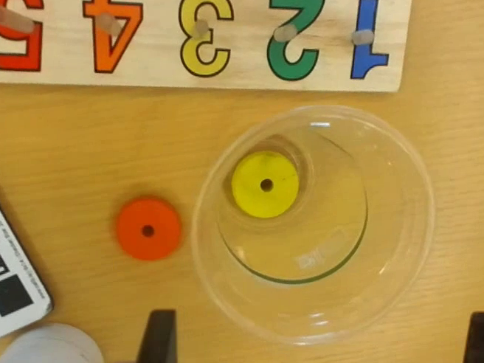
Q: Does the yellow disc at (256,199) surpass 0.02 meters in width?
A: yes
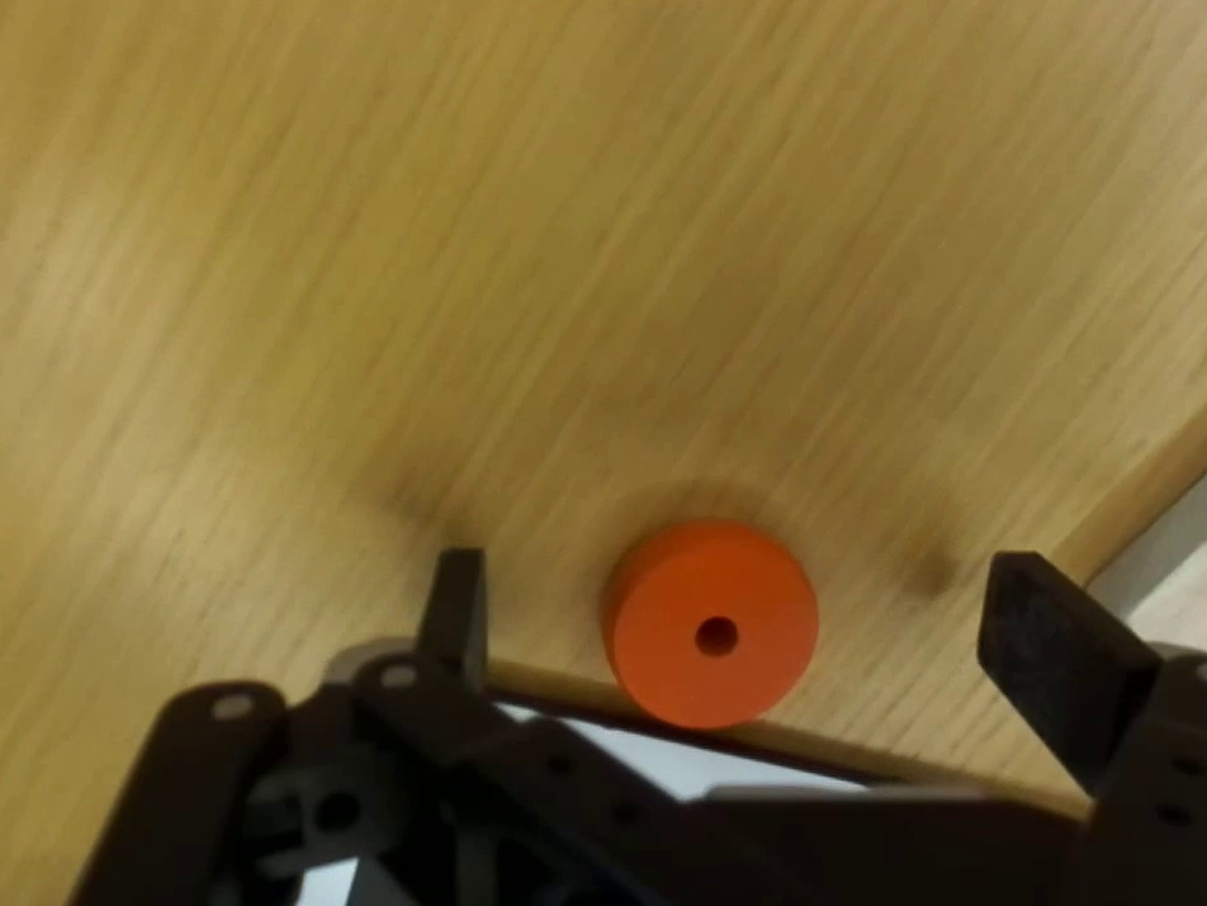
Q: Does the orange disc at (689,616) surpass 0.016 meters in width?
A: yes
